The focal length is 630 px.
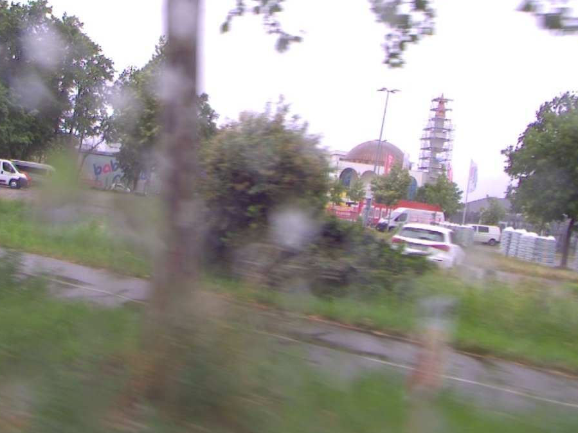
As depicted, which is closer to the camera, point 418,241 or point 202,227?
point 202,227

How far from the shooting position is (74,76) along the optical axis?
7695 cm

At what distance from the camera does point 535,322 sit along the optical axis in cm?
987

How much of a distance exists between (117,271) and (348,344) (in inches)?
201

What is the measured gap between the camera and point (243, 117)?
12739 millimetres

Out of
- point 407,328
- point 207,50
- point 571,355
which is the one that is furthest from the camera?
point 407,328

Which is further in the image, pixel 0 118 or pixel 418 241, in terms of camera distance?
pixel 0 118

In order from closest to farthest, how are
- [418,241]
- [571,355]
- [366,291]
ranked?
[571,355], [366,291], [418,241]

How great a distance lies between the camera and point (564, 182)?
28.9 m

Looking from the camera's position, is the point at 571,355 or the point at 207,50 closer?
the point at 207,50

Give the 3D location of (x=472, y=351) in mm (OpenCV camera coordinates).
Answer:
(2397, 1729, 8841)

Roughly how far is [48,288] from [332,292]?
18.9ft

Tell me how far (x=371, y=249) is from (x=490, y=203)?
205 ft

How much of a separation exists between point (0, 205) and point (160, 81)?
693 cm

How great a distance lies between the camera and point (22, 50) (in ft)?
244

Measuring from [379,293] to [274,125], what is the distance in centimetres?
423

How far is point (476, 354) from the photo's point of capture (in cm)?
880

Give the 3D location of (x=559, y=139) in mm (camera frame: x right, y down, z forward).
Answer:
(11263, -3118, 28419)

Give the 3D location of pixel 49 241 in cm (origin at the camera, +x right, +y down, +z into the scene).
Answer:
(-530, 53, 1349)

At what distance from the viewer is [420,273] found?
12346 mm

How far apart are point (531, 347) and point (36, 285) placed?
21.1 feet

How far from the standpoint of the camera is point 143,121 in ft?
71.4

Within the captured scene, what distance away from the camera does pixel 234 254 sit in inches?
481
